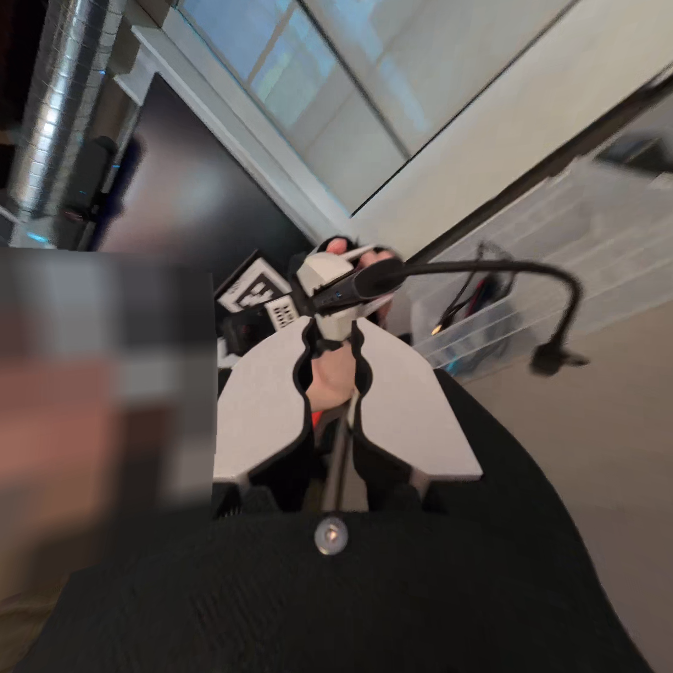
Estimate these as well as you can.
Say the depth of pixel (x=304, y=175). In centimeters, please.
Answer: 266.8
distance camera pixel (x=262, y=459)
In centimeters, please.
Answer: 6.7
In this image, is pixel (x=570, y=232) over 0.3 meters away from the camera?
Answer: yes
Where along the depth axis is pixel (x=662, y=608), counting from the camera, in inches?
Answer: 6.7
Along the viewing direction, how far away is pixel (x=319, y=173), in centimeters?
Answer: 269.9
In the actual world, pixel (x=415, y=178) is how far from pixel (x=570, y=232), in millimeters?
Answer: 2479
